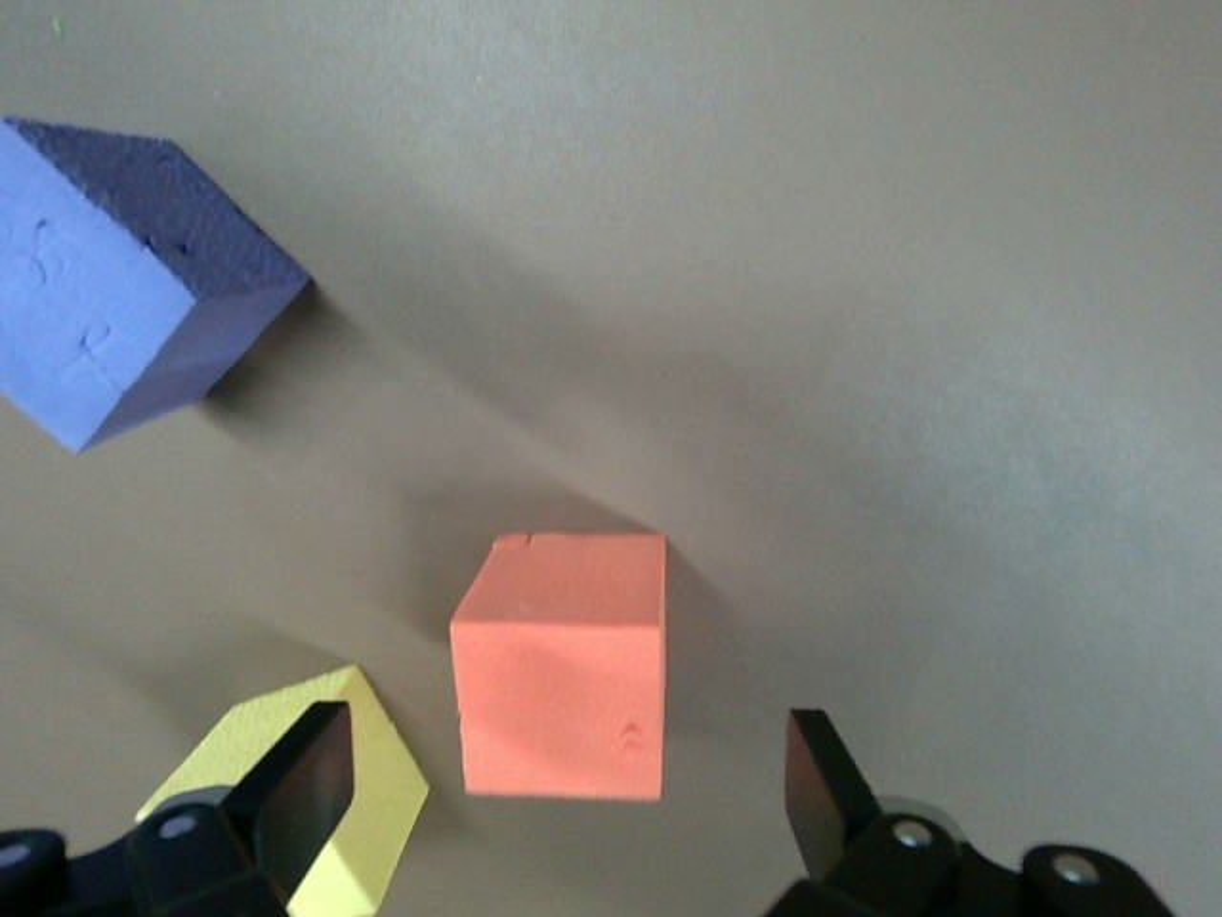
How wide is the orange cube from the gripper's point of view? 6.0 cm
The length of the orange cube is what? 8.5 cm
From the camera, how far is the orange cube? 20.9 cm
